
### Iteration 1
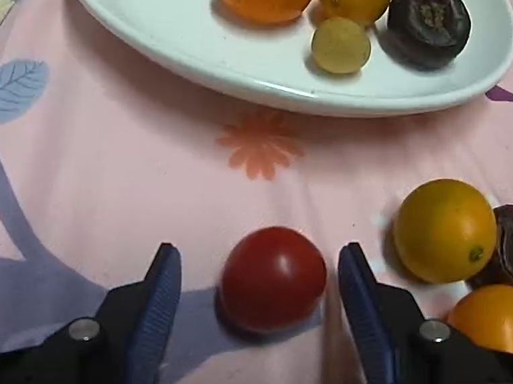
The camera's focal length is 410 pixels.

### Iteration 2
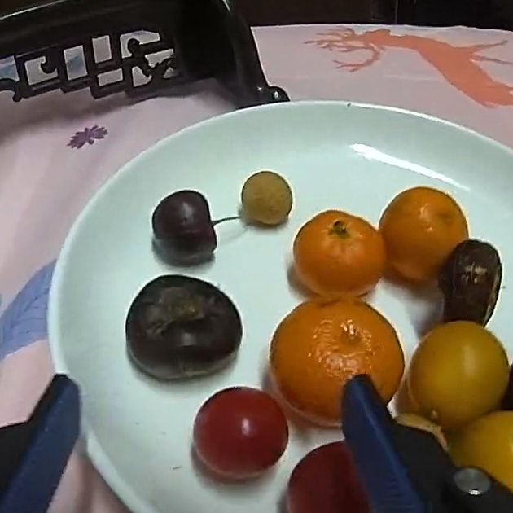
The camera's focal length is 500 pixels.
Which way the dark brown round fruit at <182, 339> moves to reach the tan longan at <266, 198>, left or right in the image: right.
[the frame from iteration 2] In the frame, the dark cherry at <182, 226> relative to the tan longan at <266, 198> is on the left.
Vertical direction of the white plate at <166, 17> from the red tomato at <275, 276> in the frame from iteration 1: up
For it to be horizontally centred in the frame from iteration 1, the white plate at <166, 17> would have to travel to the right.
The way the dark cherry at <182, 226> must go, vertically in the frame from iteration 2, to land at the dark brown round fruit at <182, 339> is down.
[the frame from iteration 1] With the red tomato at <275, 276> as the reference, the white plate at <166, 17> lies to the left in the picture.
